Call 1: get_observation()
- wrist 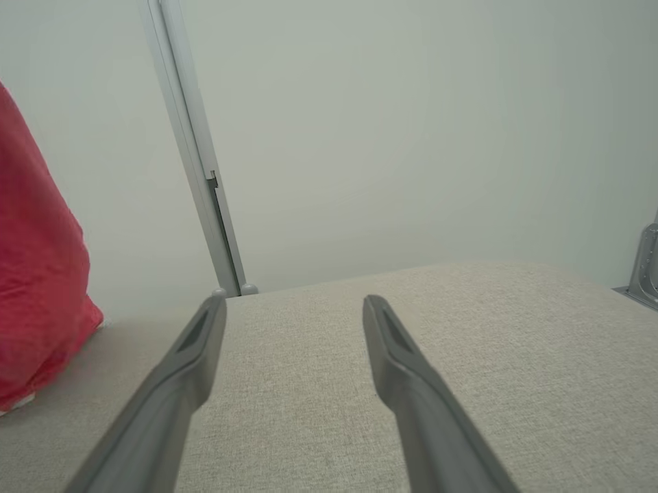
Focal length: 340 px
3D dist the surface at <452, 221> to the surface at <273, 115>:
43.7 centimetres.
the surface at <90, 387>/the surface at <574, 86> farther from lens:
The surface at <574, 86>.
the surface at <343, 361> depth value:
28.1 centimetres.
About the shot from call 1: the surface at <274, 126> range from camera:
65.9 centimetres.
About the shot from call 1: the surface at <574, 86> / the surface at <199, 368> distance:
86.7 centimetres.
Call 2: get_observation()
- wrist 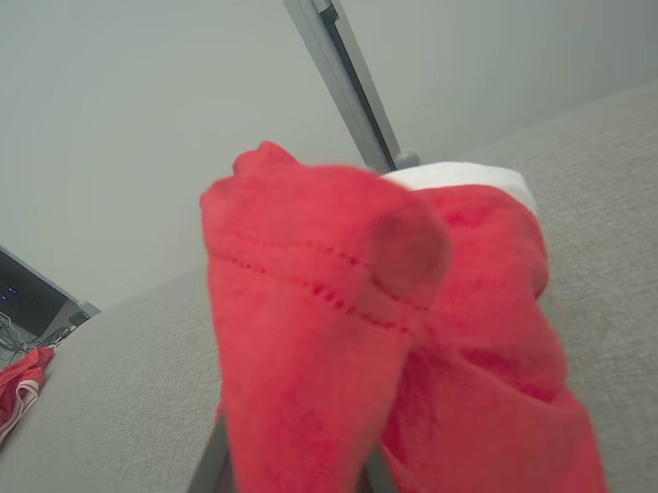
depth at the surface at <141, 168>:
65.3 centimetres.
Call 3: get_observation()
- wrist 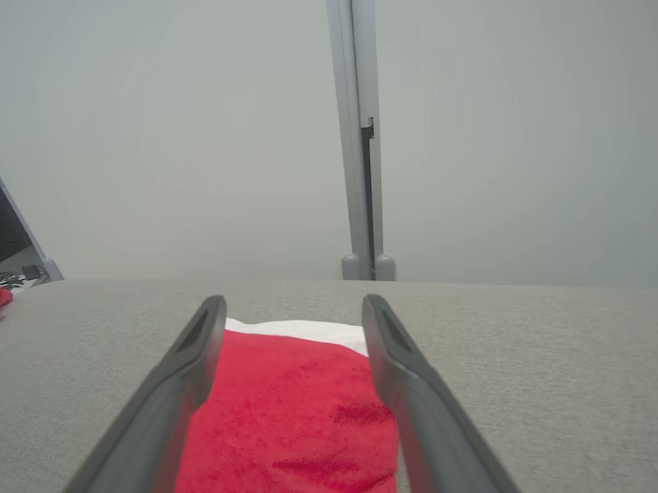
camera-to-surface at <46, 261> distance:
92.4 centimetres.
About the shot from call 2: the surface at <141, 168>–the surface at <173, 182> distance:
6.7 centimetres.
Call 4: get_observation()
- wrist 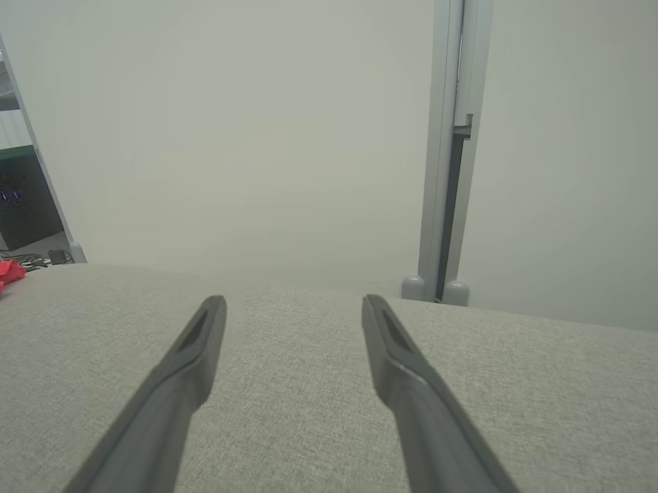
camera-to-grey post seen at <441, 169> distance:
54.6 centimetres.
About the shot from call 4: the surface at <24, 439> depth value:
15.3 centimetres.
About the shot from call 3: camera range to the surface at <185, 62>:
61.0 centimetres.
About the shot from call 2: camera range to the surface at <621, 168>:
20.5 centimetres.
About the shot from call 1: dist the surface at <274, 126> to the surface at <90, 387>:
53.7 centimetres.
